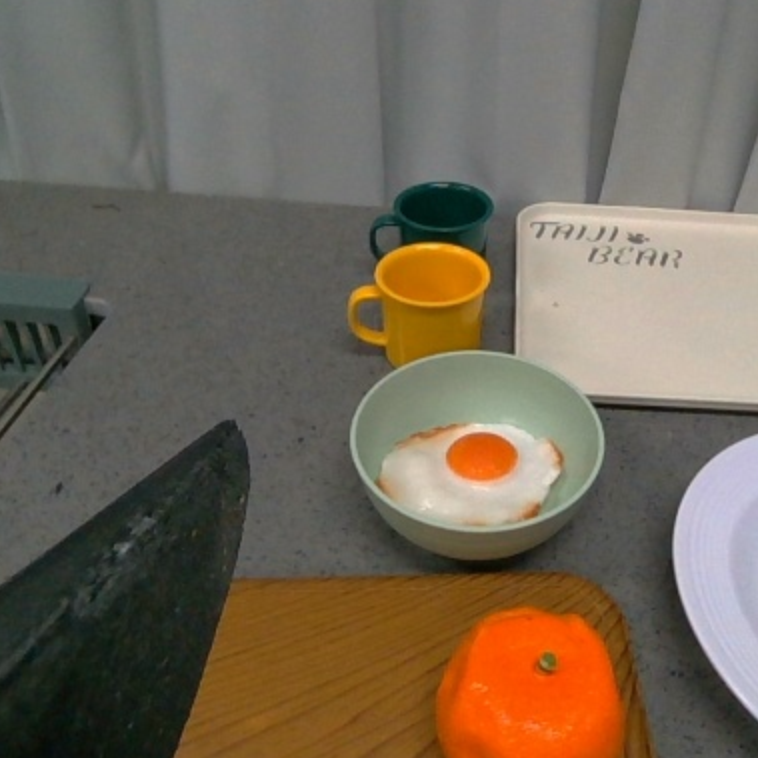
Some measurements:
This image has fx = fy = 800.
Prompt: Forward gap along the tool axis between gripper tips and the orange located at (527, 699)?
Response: 9.9 centimetres more.

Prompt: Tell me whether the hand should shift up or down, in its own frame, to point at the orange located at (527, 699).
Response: Move the gripper down.

